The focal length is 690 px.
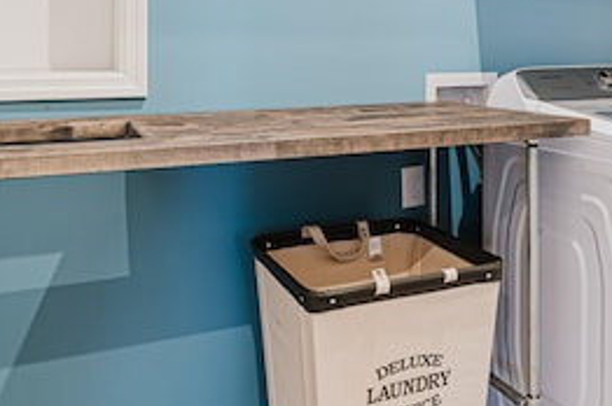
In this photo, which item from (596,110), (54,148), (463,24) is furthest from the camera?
(463,24)

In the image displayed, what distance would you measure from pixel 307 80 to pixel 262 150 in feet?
2.40

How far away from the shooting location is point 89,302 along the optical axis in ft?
5.96

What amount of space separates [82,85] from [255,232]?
577 millimetres

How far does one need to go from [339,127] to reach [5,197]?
83cm

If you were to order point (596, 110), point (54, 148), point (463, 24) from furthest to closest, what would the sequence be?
point (463, 24) → point (596, 110) → point (54, 148)

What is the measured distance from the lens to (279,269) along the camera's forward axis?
64.3 inches

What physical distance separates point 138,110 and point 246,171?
32 cm

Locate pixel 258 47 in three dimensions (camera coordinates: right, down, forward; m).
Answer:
(-0.12, -0.42, 1.83)

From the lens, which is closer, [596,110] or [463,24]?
[596,110]

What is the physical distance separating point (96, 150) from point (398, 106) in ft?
3.23

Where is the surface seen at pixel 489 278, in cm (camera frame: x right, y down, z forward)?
(42, 17, 155)

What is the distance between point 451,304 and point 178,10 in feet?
3.24

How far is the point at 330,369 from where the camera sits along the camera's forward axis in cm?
148

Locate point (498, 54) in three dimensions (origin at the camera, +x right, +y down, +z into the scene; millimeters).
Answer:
(615, -472, 2076)

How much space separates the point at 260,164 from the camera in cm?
189

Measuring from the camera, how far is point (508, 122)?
4.64 feet

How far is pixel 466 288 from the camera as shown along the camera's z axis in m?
1.53

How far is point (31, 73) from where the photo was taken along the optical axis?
1.71 m

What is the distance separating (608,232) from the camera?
148cm

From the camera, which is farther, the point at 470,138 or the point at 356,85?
the point at 356,85

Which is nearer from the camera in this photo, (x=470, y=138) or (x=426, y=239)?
(x=470, y=138)

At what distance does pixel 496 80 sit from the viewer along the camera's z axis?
202cm
